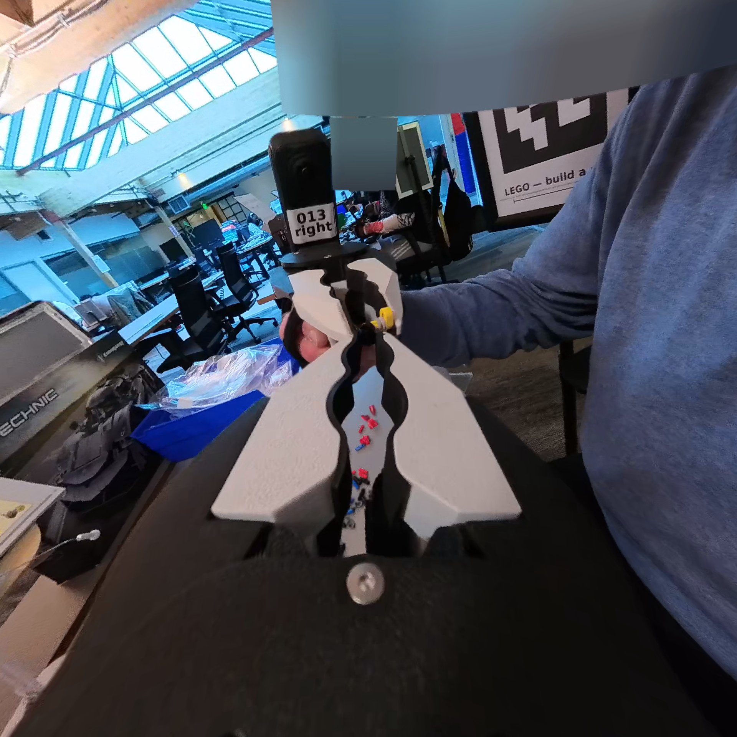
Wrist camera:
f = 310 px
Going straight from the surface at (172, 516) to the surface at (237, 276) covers 372 cm.
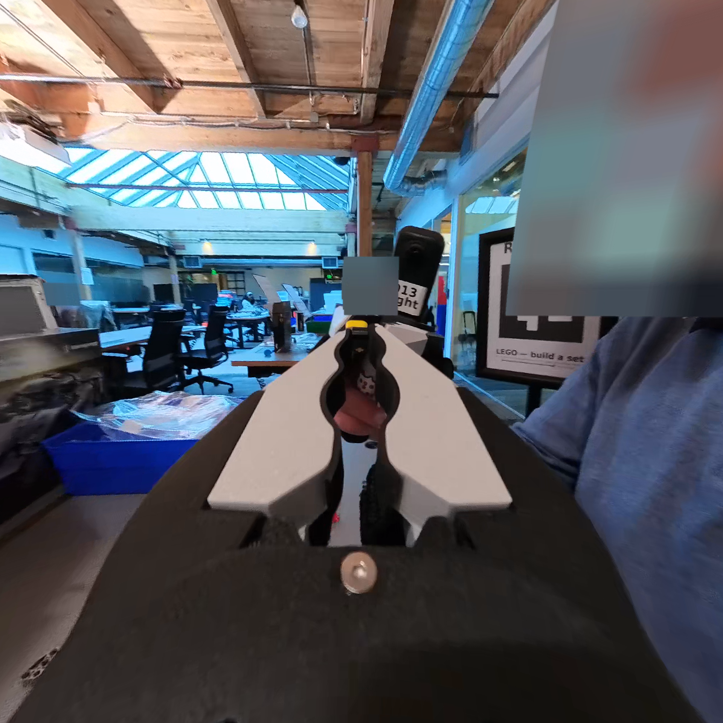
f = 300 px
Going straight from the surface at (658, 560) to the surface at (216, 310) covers 351 cm.
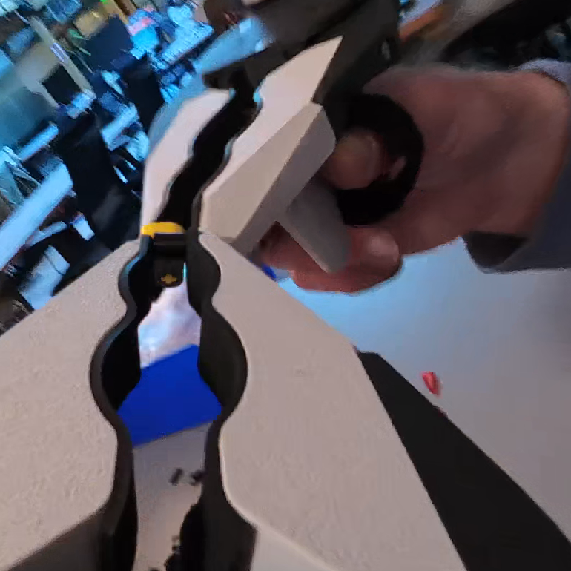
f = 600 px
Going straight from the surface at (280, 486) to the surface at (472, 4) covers 208 cm.
